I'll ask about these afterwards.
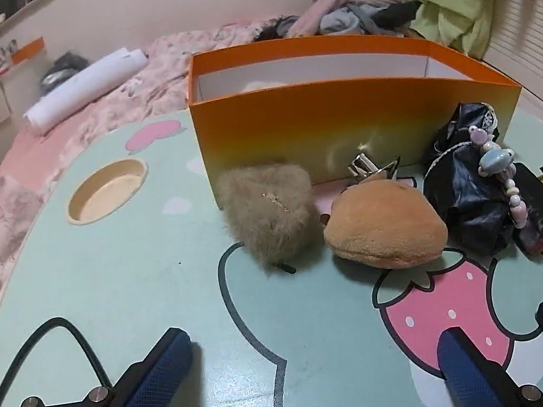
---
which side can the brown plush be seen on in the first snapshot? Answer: right
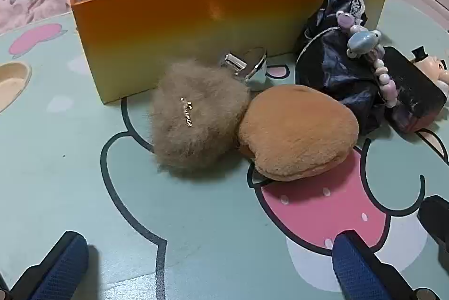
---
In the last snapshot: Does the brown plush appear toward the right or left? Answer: right
